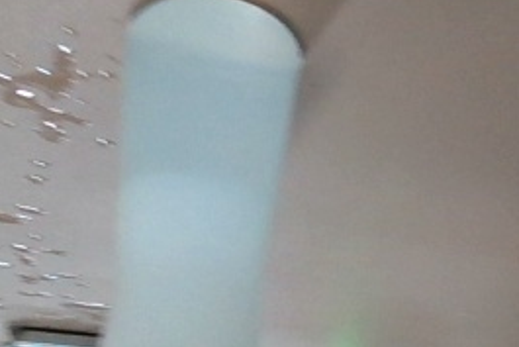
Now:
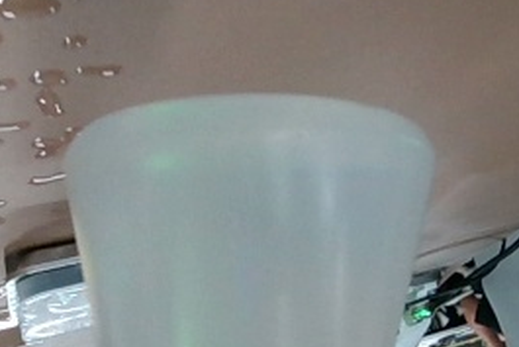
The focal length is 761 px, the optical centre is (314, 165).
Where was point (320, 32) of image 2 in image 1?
hidden
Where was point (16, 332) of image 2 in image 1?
out of view
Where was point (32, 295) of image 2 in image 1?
out of view
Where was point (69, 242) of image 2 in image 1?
[55, 331]
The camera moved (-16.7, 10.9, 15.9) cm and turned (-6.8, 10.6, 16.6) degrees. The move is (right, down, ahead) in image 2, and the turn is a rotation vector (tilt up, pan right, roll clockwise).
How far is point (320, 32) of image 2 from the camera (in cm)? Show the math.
Same point in image 1: hidden, so can't triangulate
Depth ~ 38.3 cm
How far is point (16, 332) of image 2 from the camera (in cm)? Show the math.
Same point in image 1: out of view, so can't triangulate
Depth ~ 77.7 cm
